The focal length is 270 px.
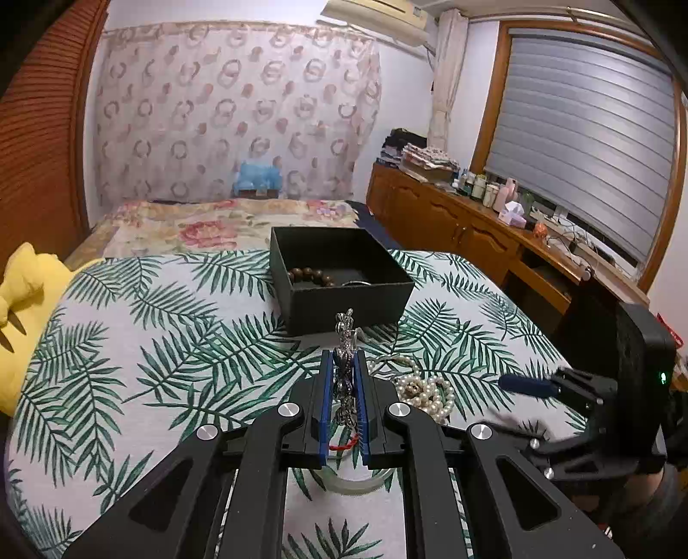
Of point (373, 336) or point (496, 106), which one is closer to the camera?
point (373, 336)

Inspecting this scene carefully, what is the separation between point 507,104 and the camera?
1297 millimetres

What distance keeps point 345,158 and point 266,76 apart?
96.6 centimetres

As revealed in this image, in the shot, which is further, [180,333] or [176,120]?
[176,120]

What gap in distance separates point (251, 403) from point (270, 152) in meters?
2.07

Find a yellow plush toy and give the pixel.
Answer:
[22,280]

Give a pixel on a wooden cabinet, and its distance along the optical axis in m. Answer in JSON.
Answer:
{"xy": [473, 228], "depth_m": 1.335}

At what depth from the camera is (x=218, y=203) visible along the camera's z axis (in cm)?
123.4

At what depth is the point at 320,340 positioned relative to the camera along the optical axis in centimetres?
25.3

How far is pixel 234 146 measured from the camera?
1.66m

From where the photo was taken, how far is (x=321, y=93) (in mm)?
1624

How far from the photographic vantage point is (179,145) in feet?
4.75

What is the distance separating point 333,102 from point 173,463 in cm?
226.0

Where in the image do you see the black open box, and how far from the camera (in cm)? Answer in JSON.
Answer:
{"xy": [315, 308], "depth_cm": 23.5}

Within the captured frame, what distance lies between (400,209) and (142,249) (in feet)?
5.63

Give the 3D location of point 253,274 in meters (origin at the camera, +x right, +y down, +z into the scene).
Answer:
(-0.112, -0.023, 0.315)

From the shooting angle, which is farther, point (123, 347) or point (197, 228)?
point (197, 228)

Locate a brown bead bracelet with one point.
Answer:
[312, 275]

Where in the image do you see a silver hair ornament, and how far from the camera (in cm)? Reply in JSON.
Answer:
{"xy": [346, 333], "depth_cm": 12.8}

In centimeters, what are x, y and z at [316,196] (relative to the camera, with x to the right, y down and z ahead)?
(-23.2, -80.9, 211.2)

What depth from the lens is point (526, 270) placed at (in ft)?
3.46

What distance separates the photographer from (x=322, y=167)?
2.00m
